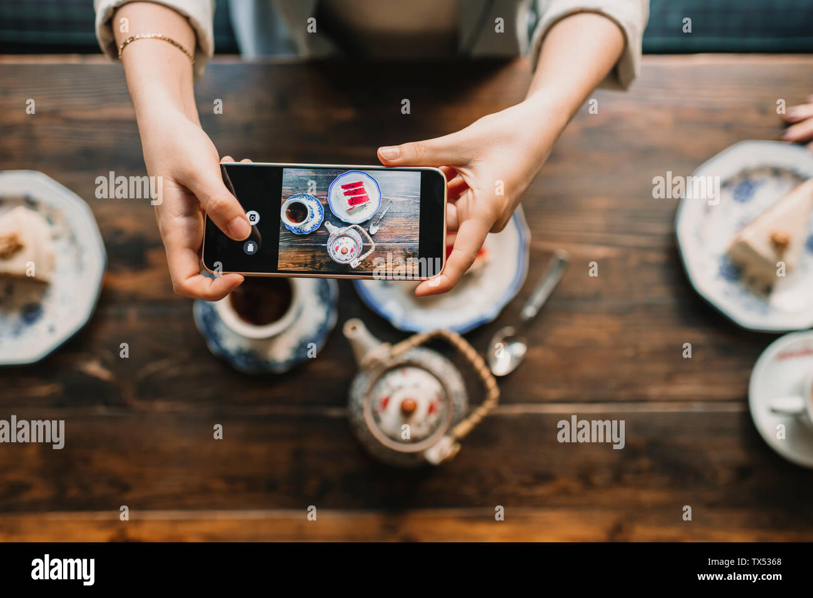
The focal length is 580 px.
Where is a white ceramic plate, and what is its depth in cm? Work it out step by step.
Position in the image: (466, 292)
Opposite edges: (384, 316), (527, 259)
Size in pixels = √((527 − 384)² + (316 − 259)²) = 154 px
Actual size ≈ 14.8 cm
Depth = focal length × actual size ÷ size in pixels = 580 × 14.8 ÷ 154 = 55.7 cm
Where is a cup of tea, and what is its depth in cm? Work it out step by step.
Position in the image: (261, 307)
Opposite edges: (220, 318), (300, 295)
Size in pixels = √((300 − 220)² + (318 − 295)²) = 83 px
Actual size ≈ 7.5 cm
Depth = focal length × actual size ÷ size in pixels = 580 × 7.5 ÷ 83 = 52.4 cm
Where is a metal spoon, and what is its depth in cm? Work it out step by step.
Position in the image: (508, 337)
Opposite edges: (493, 373), (565, 252)
Size in pixels = √((565 − 493)² + (373 − 252)²) = 141 px
Actual size ≈ 13.7 cm
Depth = focal length × actual size ÷ size in pixels = 580 × 13.7 ÷ 141 = 56.4 cm
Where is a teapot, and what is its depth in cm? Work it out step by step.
Position in the image: (413, 396)
Opposite edges: (343, 331), (466, 432)
Size in pixels = √((466 − 343)² + (432 − 331)²) = 159 px
Actual size ≈ 14.1 cm
Depth = focal length × actual size ÷ size in pixels = 580 × 14.1 ÷ 159 = 51.4 cm
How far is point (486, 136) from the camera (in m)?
0.434
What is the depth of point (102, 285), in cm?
57.0
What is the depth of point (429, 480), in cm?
55.8
